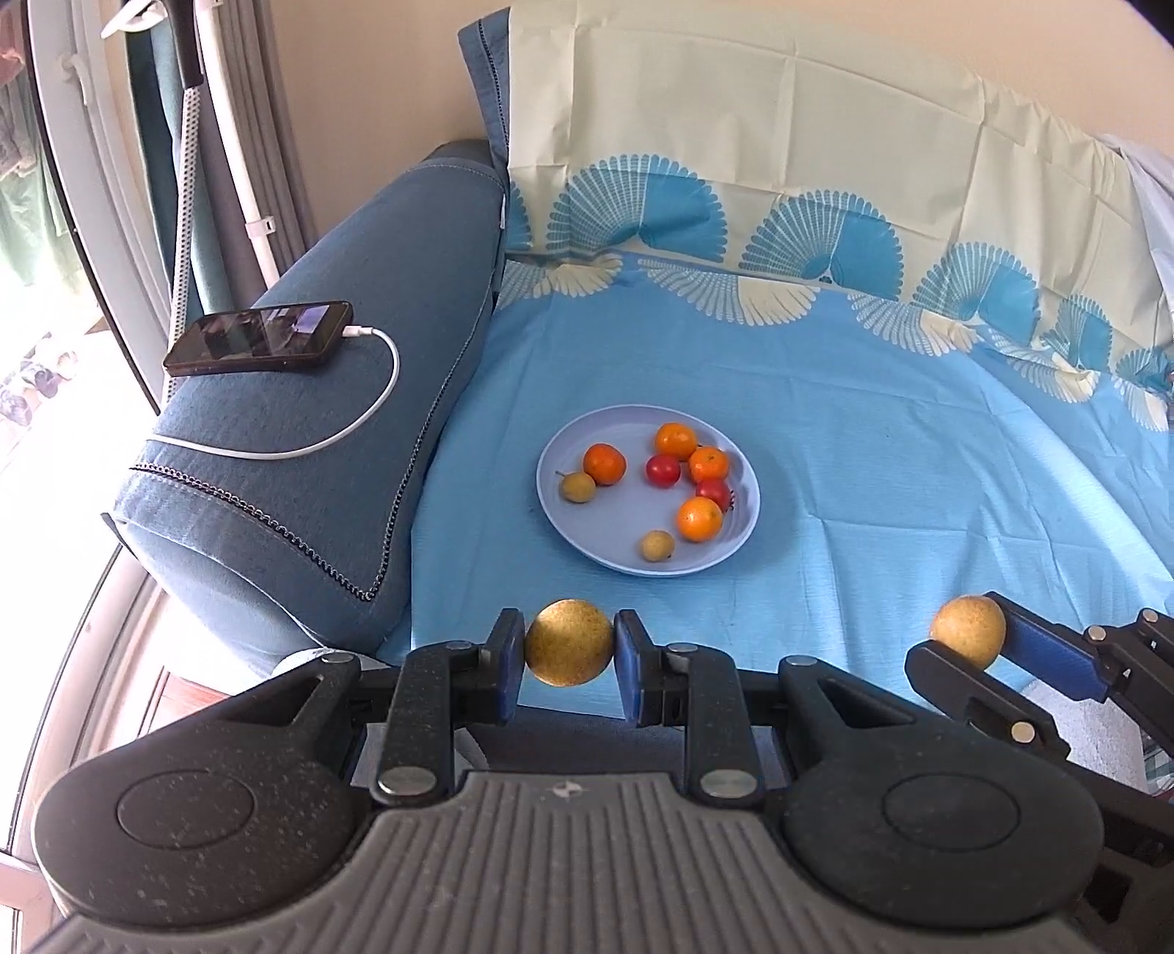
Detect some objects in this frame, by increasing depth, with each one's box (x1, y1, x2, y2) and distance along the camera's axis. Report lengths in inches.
blue sofa: [108, 141, 508, 674], 11.3 in
black smartphone: [164, 302, 353, 376], 14.0 in
small orange fruit: [677, 497, 723, 542], 16.8 in
light purple plate: [536, 405, 760, 577], 17.7 in
red fruit: [696, 478, 732, 513], 18.0 in
small orange fruit: [583, 443, 627, 486], 18.4 in
small orange fruit: [688, 446, 729, 484], 18.5 in
red fruit: [645, 454, 682, 488], 18.5 in
small orange fruit: [654, 422, 698, 461], 19.3 in

